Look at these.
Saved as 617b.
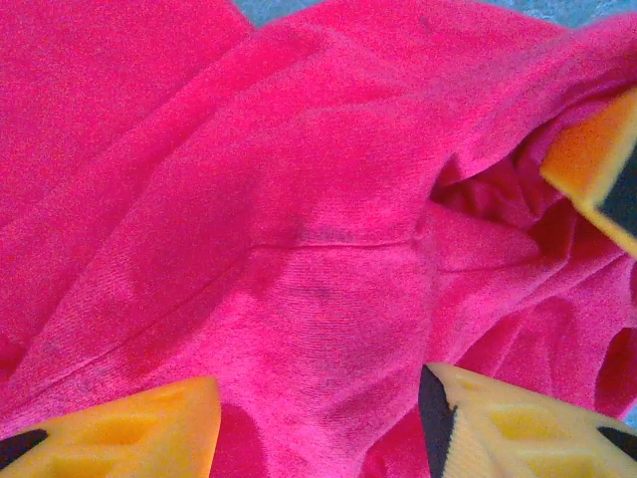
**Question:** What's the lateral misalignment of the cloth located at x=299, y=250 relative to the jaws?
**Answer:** Left: 0.6cm

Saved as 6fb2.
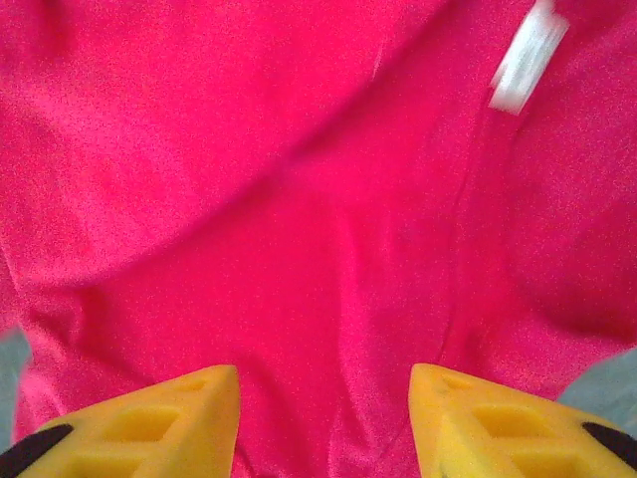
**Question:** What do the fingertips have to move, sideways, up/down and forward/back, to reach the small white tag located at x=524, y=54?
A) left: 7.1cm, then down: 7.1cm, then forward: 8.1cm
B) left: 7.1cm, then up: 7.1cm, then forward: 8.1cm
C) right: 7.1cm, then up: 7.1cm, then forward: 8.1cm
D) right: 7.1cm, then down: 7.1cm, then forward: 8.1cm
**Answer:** C) right: 7.1cm, then up: 7.1cm, then forward: 8.1cm

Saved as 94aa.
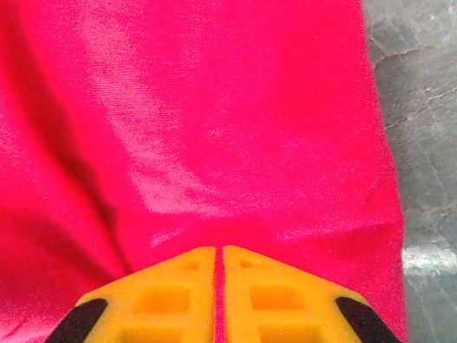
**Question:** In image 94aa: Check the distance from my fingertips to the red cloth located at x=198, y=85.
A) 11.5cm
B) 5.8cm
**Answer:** B) 5.8cm

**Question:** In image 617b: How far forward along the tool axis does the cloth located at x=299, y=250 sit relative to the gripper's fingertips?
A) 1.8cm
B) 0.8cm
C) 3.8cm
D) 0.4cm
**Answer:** C) 3.8cm

